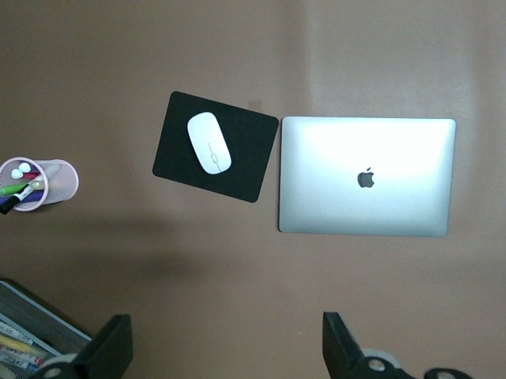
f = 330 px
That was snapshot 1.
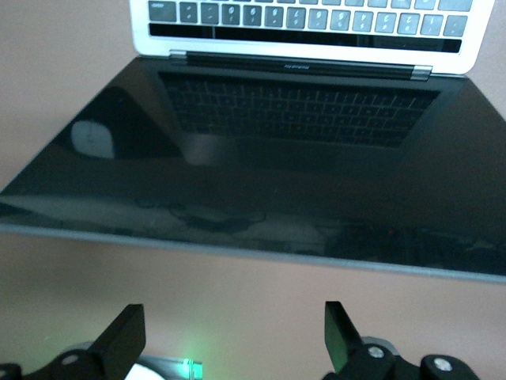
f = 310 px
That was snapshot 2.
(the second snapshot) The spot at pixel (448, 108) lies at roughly 8.8 inches from the camera.
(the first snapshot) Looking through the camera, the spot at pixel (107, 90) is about 24.0 inches away.
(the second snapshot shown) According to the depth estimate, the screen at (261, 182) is 6.1 inches from the camera.
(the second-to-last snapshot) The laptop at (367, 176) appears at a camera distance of 23.0 inches.
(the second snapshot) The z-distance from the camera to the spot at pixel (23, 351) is 18.9 inches.
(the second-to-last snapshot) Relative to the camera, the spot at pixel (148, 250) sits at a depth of 24.8 inches.
